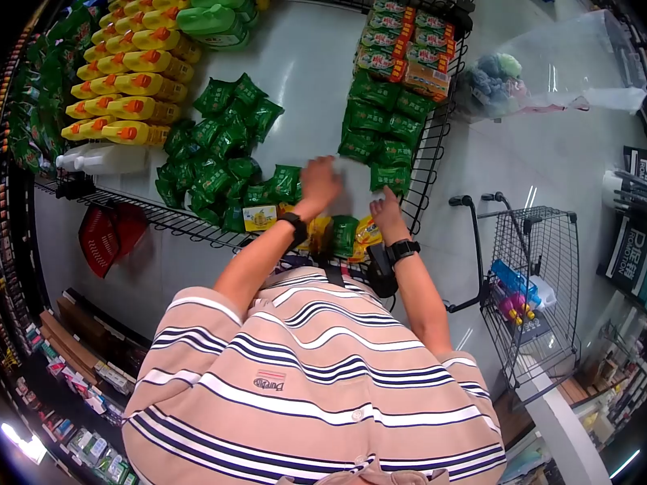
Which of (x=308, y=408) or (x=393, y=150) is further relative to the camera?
(x=393, y=150)

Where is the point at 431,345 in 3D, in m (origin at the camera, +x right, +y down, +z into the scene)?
(0.177, 0.169, 0.354)

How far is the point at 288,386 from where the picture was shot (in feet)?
0.637

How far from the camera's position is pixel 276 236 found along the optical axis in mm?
429

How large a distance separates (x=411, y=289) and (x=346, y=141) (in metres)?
0.383

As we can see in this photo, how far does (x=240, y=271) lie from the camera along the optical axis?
36.8cm

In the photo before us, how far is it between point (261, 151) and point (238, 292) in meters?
0.437

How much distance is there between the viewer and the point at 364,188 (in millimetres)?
662

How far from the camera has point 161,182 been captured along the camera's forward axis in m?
0.618

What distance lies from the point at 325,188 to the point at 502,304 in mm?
983

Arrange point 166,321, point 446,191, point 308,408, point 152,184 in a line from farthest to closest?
point 446,191, point 152,184, point 166,321, point 308,408

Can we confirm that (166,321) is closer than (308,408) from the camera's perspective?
No

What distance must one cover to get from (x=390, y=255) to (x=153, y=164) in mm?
751

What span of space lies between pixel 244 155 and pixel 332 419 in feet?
2.122

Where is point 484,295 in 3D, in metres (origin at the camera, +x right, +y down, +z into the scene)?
(0.824, 0.267, 1.055)

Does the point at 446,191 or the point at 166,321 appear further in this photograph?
the point at 446,191

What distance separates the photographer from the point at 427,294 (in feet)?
1.371

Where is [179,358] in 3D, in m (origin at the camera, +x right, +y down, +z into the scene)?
(-0.137, 0.109, 0.188)

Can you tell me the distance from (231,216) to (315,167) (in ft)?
0.945

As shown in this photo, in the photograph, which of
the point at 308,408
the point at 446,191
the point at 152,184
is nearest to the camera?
the point at 308,408

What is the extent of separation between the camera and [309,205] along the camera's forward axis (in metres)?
0.492

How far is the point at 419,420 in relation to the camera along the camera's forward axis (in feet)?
0.565

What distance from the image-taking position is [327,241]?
2.269 feet
